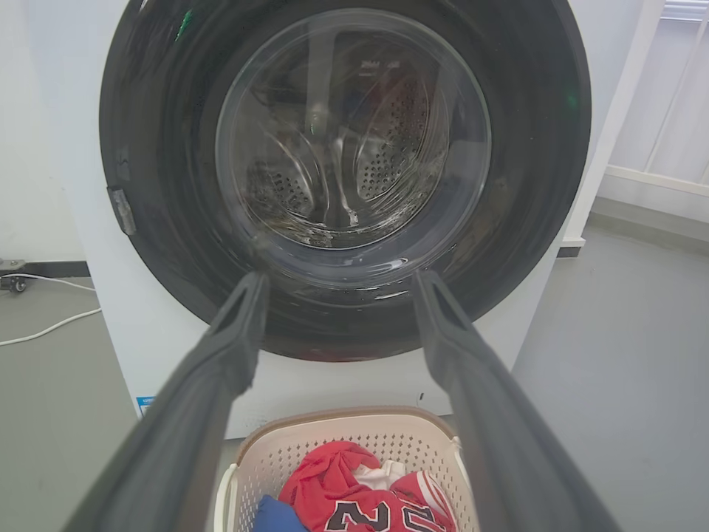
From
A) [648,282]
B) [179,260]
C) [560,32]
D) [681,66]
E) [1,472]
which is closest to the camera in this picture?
[560,32]

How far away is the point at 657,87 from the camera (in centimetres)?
151.2

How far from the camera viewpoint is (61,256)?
1004 millimetres

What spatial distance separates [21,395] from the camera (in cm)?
68.8

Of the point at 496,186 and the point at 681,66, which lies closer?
the point at 496,186

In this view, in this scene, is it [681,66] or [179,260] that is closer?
[179,260]

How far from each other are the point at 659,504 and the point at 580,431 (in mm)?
156

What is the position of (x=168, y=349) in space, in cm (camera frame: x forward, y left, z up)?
(48.7, 25.1, -11.2)

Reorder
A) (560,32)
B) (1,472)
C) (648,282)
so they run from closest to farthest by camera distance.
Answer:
(560,32)
(1,472)
(648,282)

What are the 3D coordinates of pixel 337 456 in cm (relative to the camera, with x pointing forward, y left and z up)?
(52.0, 2.4, -27.2)

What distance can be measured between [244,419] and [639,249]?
1.60 meters

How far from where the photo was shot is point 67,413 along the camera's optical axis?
2.174ft

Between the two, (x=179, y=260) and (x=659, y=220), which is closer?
(x=179, y=260)

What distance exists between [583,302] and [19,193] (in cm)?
158.3

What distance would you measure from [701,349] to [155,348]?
1.26 meters

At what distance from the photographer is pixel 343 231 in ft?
1.62

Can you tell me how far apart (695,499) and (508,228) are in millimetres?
614

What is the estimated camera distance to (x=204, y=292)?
415 millimetres

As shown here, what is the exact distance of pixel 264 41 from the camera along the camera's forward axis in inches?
12.86

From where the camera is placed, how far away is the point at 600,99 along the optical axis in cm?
40.6

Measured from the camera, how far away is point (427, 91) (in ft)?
1.28

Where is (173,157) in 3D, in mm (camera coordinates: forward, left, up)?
(351, 177, 106)

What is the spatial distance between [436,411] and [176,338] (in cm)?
46.5
